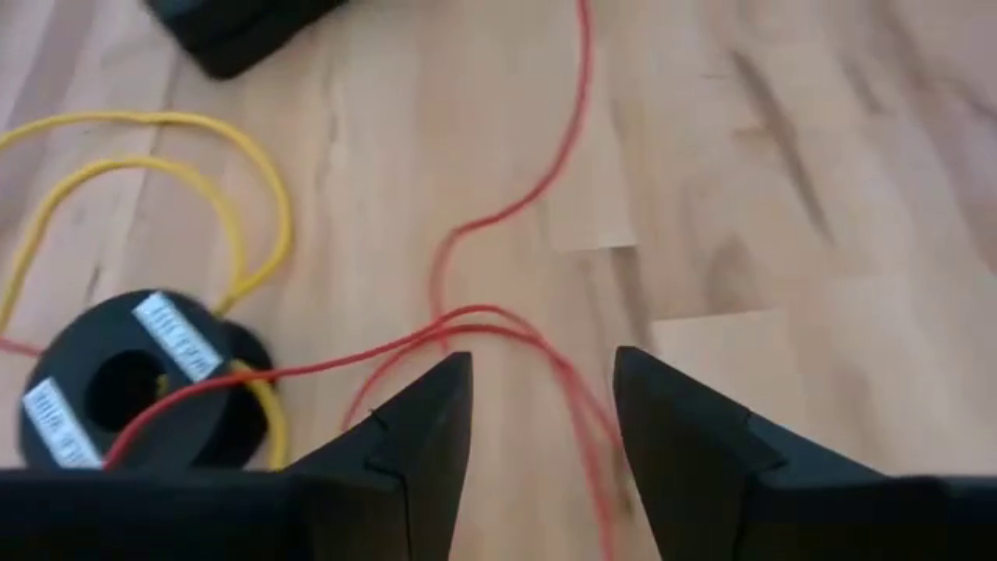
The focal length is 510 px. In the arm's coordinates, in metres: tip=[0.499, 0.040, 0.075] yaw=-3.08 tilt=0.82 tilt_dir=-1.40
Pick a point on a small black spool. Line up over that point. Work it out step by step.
Small black spool: pixel (105, 365)
Where the gripper would land: (557, 432)
Gap right in the picture: about -0.143 m
Gap up in the picture: about 0.018 m
Picture right, in the arm's axes = (cos(yaw), sin(yaw)) = (cos(-3.08), sin(-3.08)) = (-0.998, -0.062)
Picture up, in the arm's axes = (-sin(yaw), cos(yaw)) = (0.062, -0.998)
Move = gap right * picture right + gap up * picture up = -0.143 * (-0.998, -0.062) + 0.018 * (0.062, -0.998) = (0.144, -0.009) m
Target = tip + move = (0.499, 0.040) + (0.144, -0.009) = (0.643, 0.031) m
Distance to move = sqrt(0.144^2 + (-0.009)^2) = 0.144 m
Lined up before moving (within 0.02 m)? 0.144 >= 0.02, so no
